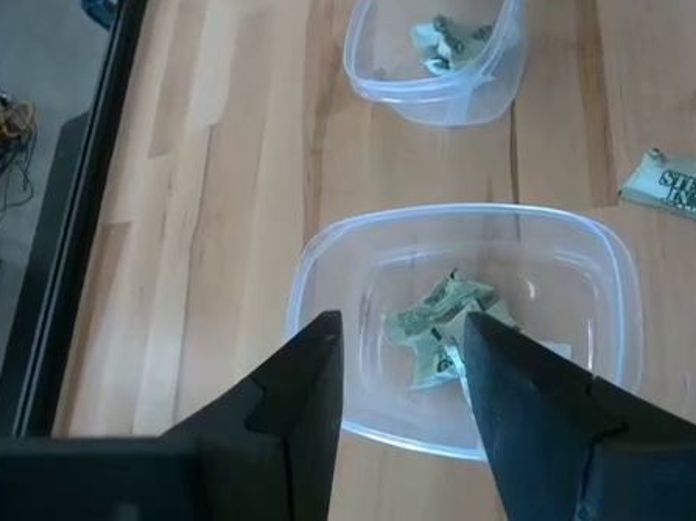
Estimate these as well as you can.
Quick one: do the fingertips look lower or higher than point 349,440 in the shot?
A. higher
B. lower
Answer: A
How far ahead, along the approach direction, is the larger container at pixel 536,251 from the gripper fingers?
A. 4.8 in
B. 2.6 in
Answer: A
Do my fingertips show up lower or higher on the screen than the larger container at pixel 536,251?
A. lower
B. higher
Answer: A
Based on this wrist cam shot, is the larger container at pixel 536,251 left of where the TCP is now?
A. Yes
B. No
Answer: B
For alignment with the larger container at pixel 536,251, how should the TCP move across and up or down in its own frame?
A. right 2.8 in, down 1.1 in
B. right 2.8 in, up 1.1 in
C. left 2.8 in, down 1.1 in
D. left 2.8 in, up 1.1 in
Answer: A
